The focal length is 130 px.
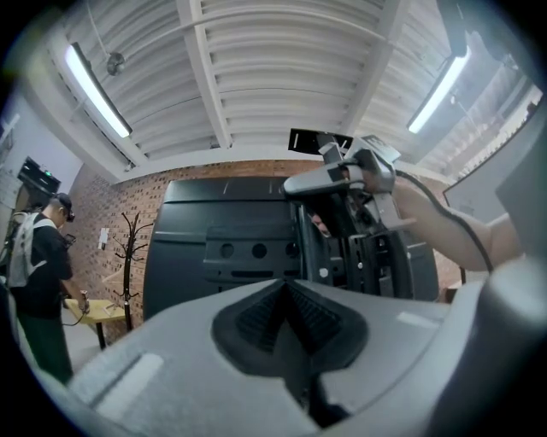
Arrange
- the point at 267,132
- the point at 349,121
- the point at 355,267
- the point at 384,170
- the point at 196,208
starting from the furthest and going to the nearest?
the point at 267,132 > the point at 349,121 > the point at 196,208 > the point at 355,267 > the point at 384,170

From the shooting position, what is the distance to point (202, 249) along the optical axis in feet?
1.004

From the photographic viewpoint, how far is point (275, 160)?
128.3 cm

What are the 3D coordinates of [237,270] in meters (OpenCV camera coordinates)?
(-0.074, 0.101, 0.222)

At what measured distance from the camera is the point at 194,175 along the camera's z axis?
46.49 inches

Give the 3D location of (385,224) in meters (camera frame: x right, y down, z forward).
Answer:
(0.123, 0.010, 0.122)

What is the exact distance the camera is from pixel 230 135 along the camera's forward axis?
1.353 m

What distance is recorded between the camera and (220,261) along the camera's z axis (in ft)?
0.746

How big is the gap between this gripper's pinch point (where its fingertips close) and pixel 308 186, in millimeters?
98

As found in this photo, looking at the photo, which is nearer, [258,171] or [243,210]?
[243,210]

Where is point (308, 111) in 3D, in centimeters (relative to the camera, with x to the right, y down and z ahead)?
(34.1, -113.6, 114.0)

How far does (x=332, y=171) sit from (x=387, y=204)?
0.263ft

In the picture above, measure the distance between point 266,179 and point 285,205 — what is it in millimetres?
134

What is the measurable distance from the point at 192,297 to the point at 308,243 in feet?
1.016

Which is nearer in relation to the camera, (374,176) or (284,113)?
(374,176)

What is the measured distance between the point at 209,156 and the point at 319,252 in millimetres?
1555

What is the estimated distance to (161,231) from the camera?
322mm

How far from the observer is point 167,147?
4.387ft

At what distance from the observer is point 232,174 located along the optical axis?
1.186 m

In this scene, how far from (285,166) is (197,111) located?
3.764 feet

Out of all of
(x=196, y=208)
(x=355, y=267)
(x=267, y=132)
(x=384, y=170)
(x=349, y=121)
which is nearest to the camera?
(x=384, y=170)

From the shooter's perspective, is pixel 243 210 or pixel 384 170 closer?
pixel 384 170

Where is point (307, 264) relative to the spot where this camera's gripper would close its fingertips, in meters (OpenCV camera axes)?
(0.041, 0.025, 0.090)

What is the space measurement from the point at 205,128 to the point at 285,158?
1.029 metres

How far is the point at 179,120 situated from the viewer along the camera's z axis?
105.4cm

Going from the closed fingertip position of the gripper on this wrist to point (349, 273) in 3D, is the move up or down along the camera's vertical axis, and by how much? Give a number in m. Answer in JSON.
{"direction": "down", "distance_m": 0.061}

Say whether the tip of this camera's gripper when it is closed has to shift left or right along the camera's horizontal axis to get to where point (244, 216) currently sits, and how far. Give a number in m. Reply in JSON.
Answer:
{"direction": "left", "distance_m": 0.098}
